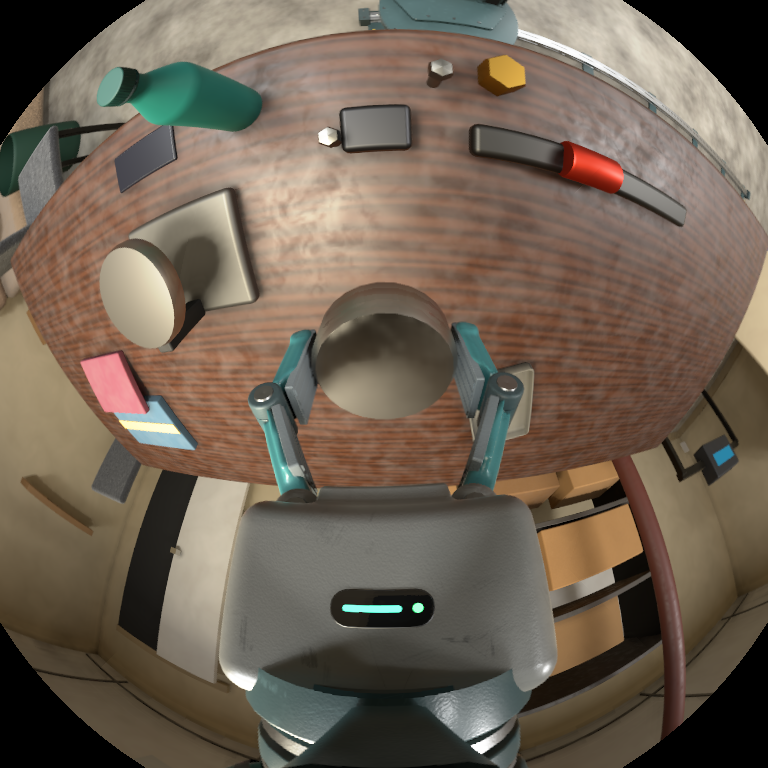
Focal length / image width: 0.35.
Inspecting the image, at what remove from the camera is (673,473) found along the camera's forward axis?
6.084 ft

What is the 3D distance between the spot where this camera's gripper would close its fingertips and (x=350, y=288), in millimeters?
276

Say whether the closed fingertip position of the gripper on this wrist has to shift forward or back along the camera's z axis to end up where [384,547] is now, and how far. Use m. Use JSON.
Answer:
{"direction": "back", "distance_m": 0.089}

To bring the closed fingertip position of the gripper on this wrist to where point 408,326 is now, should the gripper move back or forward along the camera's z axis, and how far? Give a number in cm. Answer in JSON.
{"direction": "back", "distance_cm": 2.9}

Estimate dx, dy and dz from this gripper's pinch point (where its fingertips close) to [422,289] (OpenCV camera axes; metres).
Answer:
(0.056, -0.123, 0.242)

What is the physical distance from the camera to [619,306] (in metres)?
0.367

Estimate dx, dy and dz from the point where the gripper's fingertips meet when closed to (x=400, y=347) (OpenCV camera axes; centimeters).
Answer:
(0.7, -0.1, -2.2)

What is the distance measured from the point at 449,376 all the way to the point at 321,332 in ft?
0.202

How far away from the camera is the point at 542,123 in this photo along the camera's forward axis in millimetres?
191

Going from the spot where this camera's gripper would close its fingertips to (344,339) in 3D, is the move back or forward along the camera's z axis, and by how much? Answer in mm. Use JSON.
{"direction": "back", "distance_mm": 25}

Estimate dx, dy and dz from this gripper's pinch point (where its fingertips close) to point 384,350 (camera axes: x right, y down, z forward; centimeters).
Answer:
(0.0, 0.1, -2.0)

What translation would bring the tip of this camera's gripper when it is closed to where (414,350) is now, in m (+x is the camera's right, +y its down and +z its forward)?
(0.013, 0.001, -0.020)

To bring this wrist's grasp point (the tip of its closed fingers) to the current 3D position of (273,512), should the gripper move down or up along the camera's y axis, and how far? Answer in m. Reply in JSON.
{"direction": "down", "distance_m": 0.044}

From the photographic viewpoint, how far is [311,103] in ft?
0.631

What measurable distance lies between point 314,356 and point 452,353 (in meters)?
0.061

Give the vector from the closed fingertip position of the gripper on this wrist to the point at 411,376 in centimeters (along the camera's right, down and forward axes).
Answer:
(1.2, 1.1, -1.0)

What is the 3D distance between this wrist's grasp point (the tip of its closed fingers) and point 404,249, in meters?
0.262

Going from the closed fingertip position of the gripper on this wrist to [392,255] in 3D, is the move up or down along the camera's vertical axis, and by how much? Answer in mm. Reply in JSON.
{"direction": "up", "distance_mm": 160}

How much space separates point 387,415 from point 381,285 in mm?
67

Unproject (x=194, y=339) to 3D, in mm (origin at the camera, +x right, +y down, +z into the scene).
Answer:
(-362, -85, 428)
